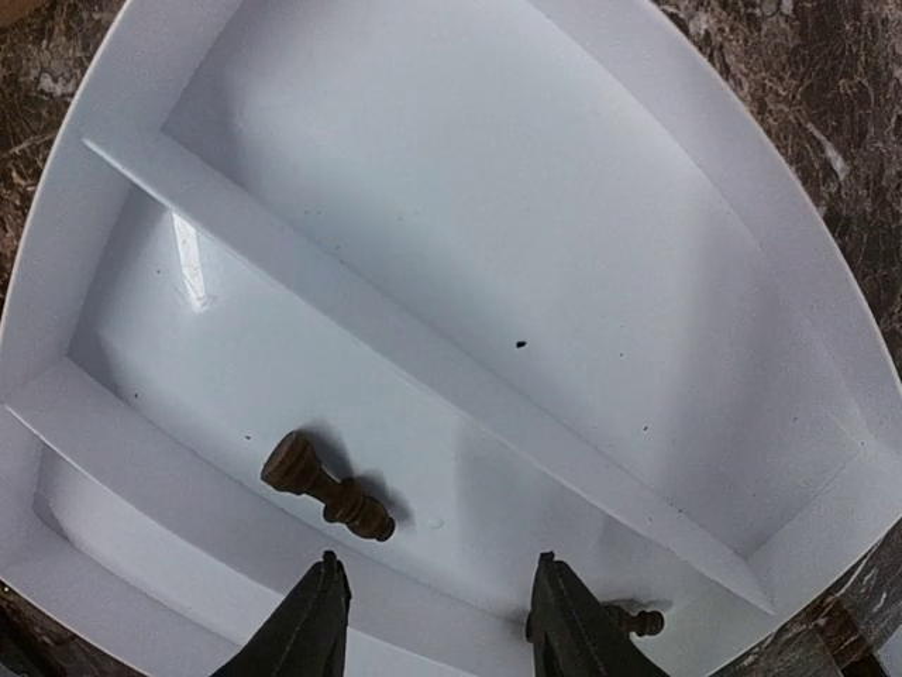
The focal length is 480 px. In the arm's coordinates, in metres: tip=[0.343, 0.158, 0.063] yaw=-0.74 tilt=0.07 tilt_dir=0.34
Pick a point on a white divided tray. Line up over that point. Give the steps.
White divided tray: pixel (489, 246)
Where the gripper would land: (435, 459)
Gap right in the image ≈ 0.013 m
Gap up in the image ≈ 0.061 m
Image right, in the arm's axes = (cos(yaw), sin(yaw)) = (cos(-0.74), sin(-0.74)) = (0.738, -0.674)
Image up, in the arm's axes = (-sin(yaw), cos(yaw)) = (0.674, 0.738)
Move = gap right · image right + gap up · image up = 0.013 · (0.738, -0.674) + 0.061 · (0.674, 0.738) = (0.051, 0.036) m
Goal = tip + move = (0.343, 0.158) + (0.051, 0.036) = (0.394, 0.194) m
Distance to move = √(0.051² + 0.036²) = 0.062 m
Lined up to begin with (within 0.02 m)? 0.062 ≥ 0.02, so no
